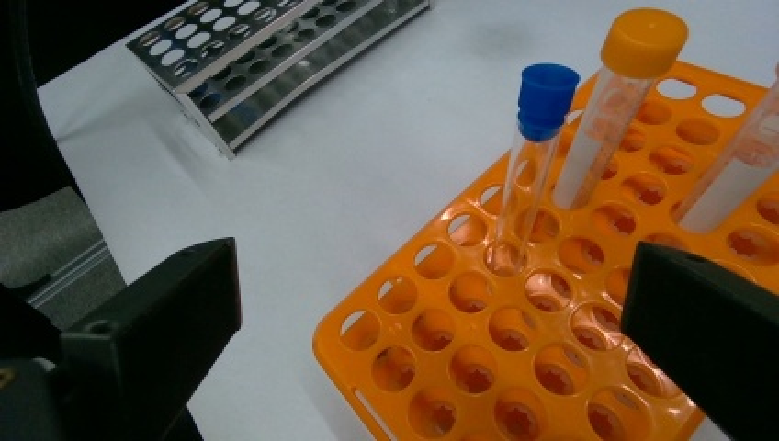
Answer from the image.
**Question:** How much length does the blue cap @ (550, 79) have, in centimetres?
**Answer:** 2.2 cm

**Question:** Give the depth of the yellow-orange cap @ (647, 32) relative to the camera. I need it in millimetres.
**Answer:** 114 mm

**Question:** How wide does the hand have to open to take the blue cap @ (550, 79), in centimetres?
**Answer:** 1.5 cm

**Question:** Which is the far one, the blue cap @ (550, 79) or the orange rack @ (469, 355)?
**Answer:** the orange rack

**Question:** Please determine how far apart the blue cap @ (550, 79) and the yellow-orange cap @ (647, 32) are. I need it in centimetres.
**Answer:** 3.2 cm

